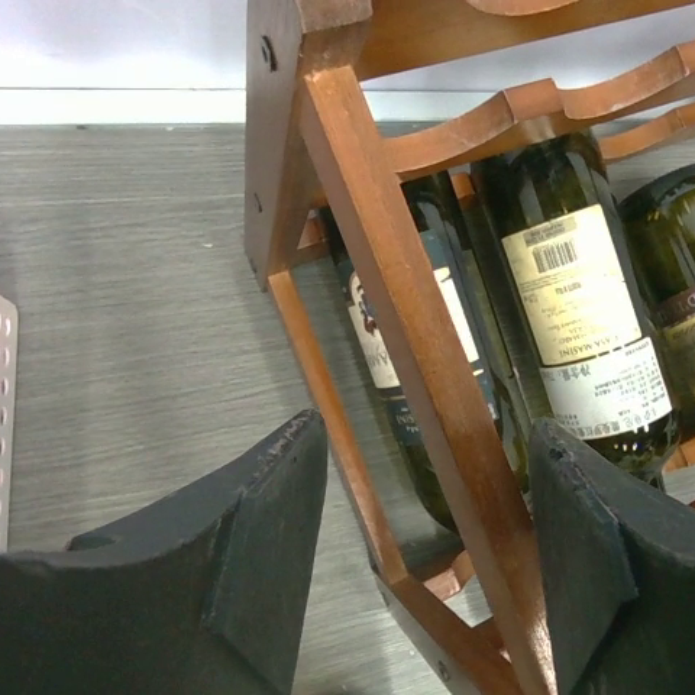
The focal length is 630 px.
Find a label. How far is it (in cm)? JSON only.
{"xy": [608, 397], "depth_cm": 34.7}
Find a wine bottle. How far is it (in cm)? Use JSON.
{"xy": [437, 199], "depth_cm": 31.6}
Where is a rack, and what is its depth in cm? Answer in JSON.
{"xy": [330, 42], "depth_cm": 12.7}
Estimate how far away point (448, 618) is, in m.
0.27
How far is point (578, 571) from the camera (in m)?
0.09
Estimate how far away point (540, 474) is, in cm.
12.0
